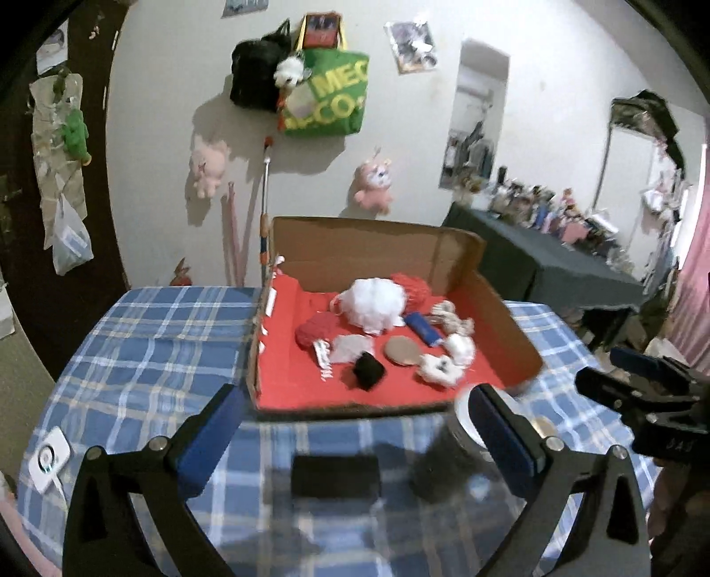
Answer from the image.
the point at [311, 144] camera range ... 1021 mm.
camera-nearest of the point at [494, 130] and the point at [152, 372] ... The point at [152, 372].
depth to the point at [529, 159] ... 1126 mm.
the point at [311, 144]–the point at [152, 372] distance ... 1087 mm.
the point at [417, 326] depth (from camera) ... 419 mm.
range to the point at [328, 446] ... 252 mm.
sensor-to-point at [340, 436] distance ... 260 mm.
